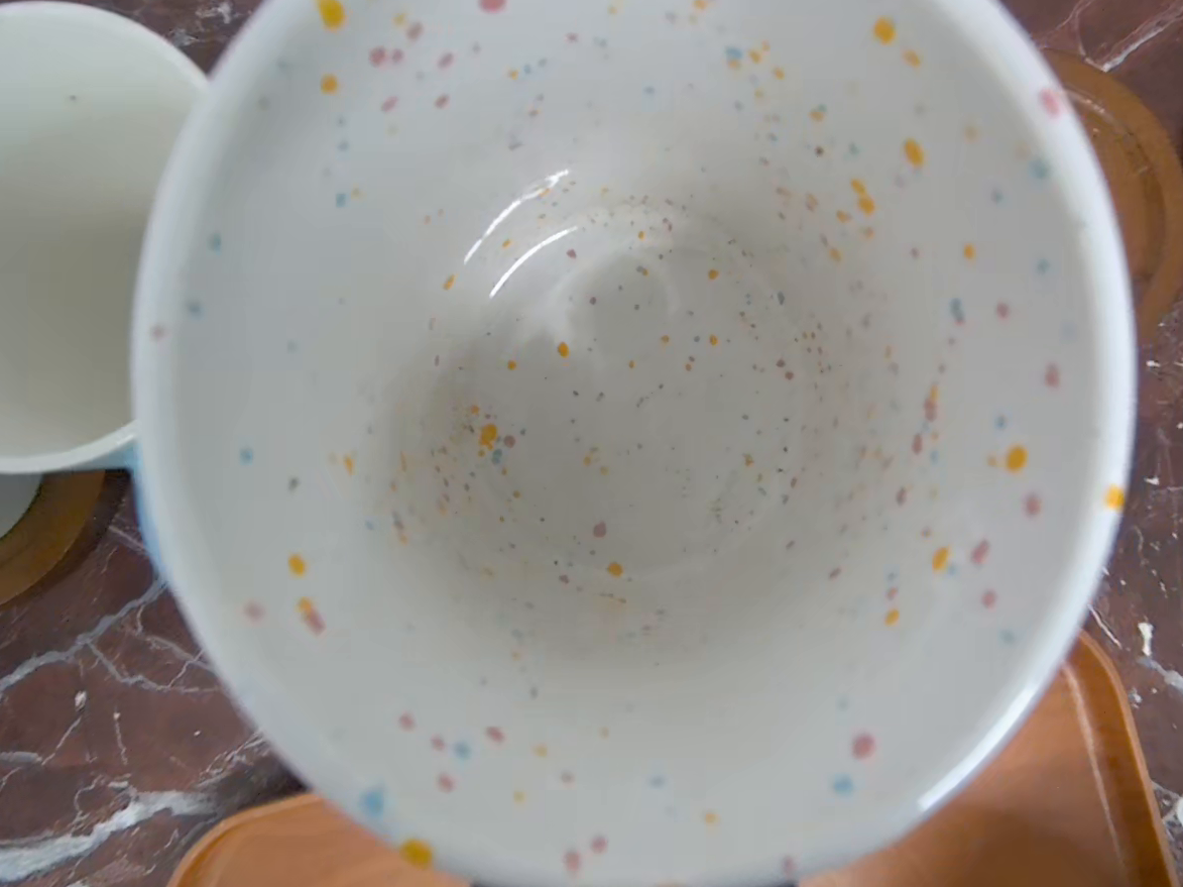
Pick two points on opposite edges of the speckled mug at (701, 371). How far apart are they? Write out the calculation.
Real size ≈ 8.9 cm
Endpoints: (133, 371), (1132, 371)
Size in pixels = 1132 − 133 = 999 px
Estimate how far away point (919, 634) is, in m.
0.073
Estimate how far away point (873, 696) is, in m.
0.071
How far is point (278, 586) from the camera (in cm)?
6.7
